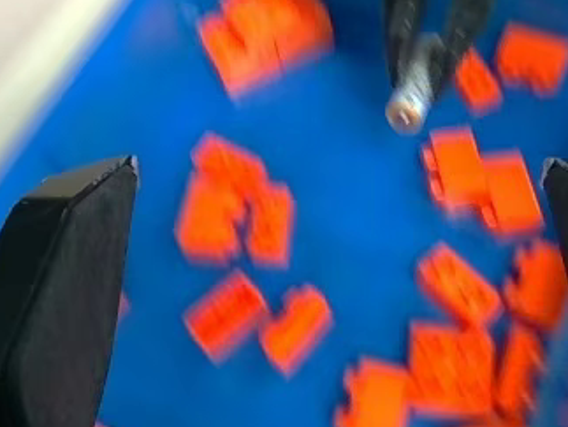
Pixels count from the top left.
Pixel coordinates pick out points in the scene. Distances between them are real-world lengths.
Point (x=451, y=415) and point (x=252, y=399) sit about 7.3 centimeters from each other.
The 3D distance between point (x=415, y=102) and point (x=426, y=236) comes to 5.6 centimeters.
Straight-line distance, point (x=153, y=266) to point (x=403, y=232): 10.6 centimeters.
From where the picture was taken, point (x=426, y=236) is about 28.9 centimeters away.
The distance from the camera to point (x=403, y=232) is 29.1 centimeters.
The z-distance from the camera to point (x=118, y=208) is 9.5 centimeters.
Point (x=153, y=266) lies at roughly 29.7 centimeters from the camera.
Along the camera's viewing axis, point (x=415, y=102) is 27.5 centimeters out.
